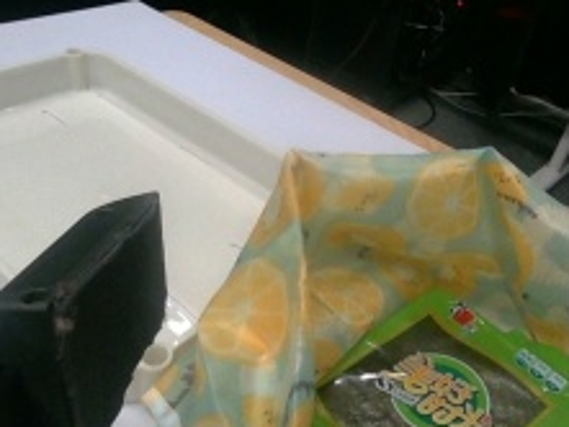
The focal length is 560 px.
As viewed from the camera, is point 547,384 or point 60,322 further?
point 547,384

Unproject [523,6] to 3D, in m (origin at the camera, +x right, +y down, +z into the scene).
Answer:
(0.821, -0.710, 1.855)

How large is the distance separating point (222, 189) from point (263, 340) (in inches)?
8.51

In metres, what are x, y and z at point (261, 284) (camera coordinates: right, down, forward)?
(-0.009, 0.030, 0.242)

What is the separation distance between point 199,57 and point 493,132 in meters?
1.55

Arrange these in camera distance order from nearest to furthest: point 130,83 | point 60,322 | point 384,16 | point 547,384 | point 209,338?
point 60,322 → point 209,338 → point 547,384 → point 130,83 → point 384,16

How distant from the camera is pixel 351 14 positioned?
173.9cm

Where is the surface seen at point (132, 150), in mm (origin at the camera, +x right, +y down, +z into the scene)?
(-124, -52, 466)

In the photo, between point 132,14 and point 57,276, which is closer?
point 57,276

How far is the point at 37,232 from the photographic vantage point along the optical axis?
0.38 metres

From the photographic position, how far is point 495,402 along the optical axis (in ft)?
0.92

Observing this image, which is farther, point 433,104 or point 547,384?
point 433,104

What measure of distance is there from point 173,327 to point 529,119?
202.3 centimetres

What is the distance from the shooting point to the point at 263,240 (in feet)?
0.84

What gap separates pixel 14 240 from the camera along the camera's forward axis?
0.37 meters

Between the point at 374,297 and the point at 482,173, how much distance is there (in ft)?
0.30

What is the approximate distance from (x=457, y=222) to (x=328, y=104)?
1.012 ft

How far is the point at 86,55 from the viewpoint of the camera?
0.52 meters

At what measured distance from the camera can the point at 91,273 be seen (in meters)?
0.07

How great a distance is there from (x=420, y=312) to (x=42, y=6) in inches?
49.83

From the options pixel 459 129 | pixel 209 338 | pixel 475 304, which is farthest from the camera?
pixel 459 129

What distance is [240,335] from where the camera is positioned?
240 mm

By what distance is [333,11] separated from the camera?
175.5 centimetres
